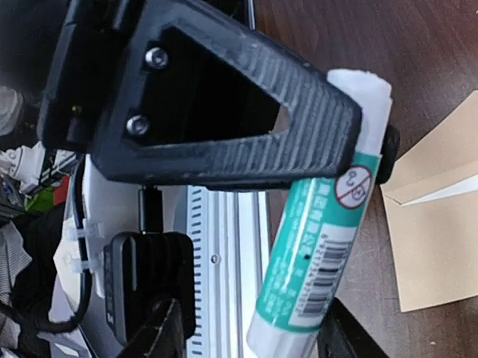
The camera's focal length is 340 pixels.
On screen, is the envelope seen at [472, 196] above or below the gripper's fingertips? Above.
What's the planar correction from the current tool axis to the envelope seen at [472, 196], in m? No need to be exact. 0.19 meters right and 0.05 meters down.
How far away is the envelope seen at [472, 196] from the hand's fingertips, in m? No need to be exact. About 0.24 meters.
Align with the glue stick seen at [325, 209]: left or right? Right.
